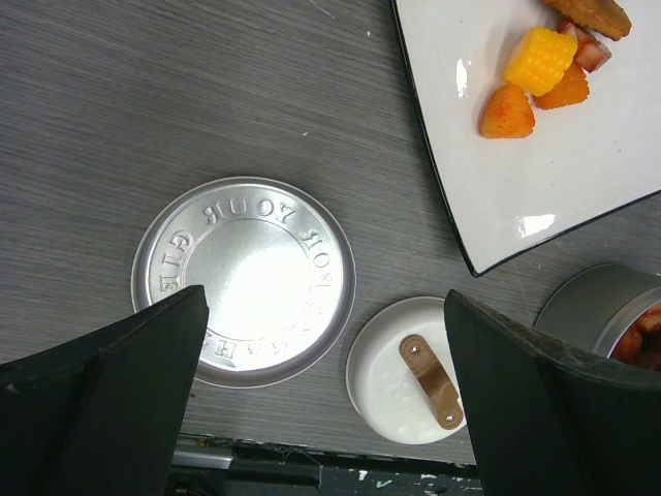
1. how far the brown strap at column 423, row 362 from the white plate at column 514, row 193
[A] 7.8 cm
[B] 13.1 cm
[B] 13.1 cm
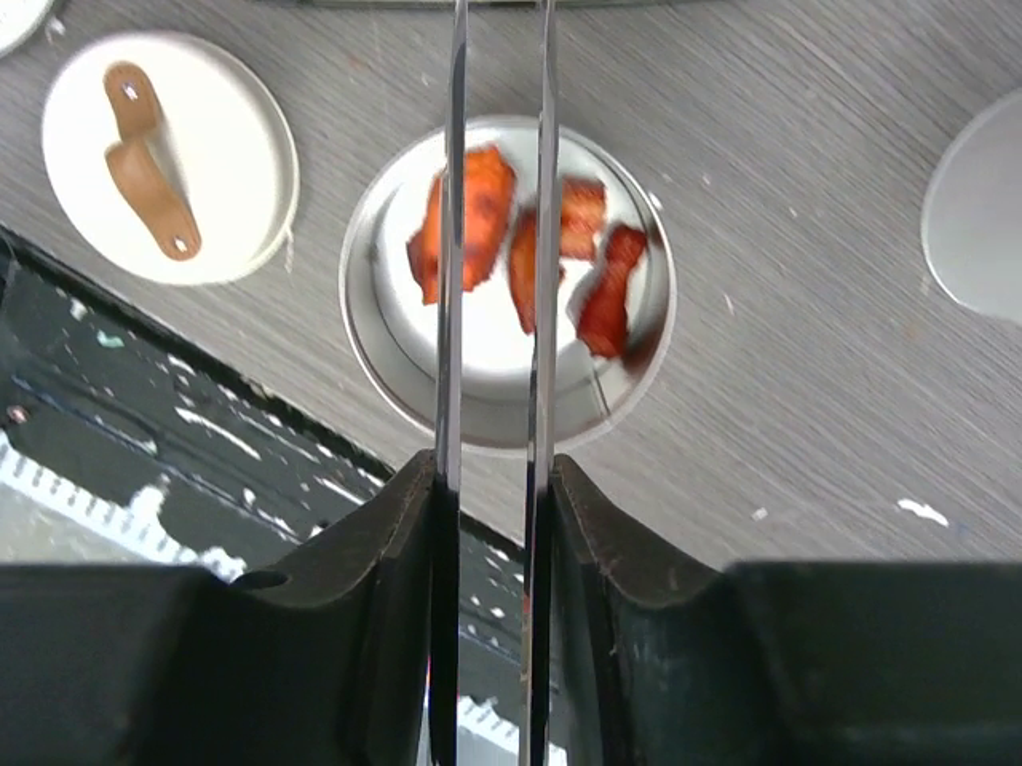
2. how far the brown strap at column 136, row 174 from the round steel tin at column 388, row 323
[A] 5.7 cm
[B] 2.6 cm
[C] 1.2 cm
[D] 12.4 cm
[D] 12.4 cm
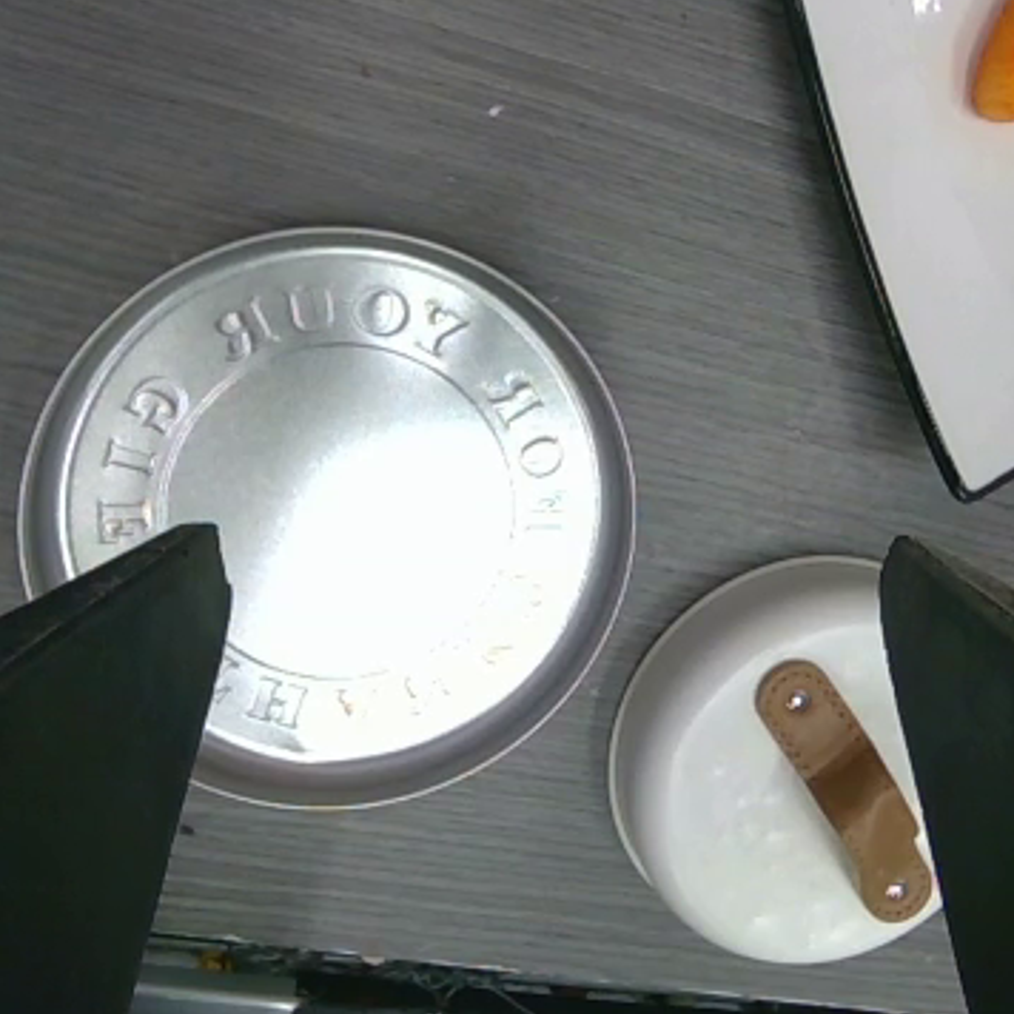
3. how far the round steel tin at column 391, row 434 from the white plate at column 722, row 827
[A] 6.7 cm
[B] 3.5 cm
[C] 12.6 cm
[C] 12.6 cm
